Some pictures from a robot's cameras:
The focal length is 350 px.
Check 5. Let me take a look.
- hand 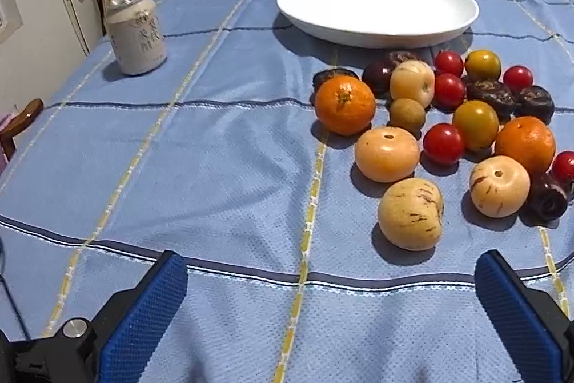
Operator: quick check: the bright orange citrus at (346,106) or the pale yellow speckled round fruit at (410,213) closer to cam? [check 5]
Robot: The pale yellow speckled round fruit.
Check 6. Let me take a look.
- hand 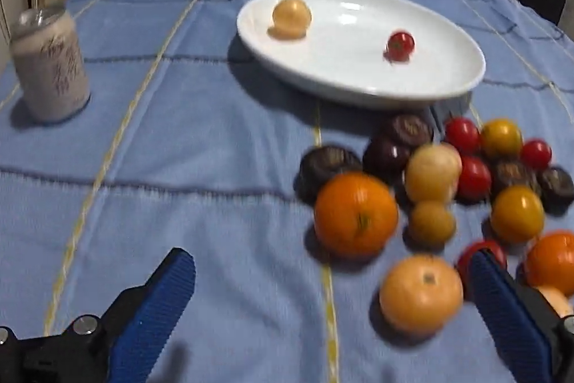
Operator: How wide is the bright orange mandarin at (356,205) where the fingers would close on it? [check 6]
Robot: 45 mm.
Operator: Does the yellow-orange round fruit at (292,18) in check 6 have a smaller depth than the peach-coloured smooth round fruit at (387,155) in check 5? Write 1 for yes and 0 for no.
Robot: 0
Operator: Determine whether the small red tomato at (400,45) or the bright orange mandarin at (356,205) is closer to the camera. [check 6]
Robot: The bright orange mandarin.
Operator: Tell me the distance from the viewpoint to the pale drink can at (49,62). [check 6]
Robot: 200 mm.
